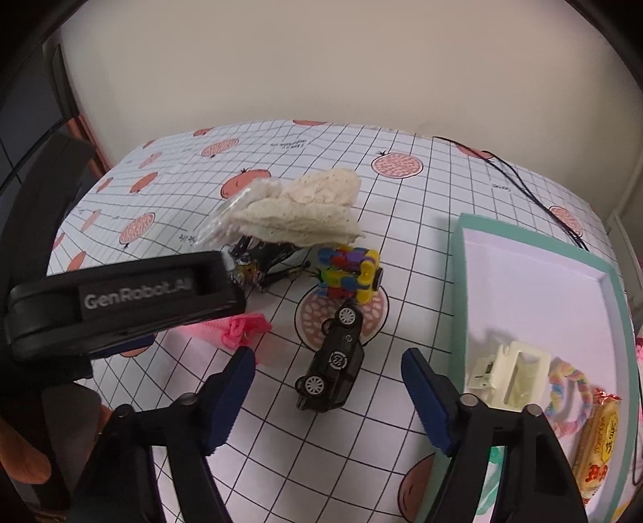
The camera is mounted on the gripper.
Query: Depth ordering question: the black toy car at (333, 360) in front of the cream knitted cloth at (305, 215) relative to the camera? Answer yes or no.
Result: Yes
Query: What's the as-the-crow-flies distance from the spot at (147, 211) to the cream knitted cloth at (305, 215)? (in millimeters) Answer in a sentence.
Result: A string stretched from the spot at (147, 211) to the cream knitted cloth at (305, 215) would measure 335 mm.
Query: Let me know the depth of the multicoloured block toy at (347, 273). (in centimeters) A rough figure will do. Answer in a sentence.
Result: The multicoloured block toy at (347, 273) appears at a camera distance of 17 cm.
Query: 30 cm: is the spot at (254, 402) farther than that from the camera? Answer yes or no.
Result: No
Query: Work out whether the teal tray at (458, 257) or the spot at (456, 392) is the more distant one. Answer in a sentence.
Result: Between the teal tray at (458, 257) and the spot at (456, 392), the greater distance from the camera belongs to the teal tray at (458, 257).
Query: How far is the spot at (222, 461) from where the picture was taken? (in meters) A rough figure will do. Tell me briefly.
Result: The depth of the spot at (222, 461) is 0.13 m.
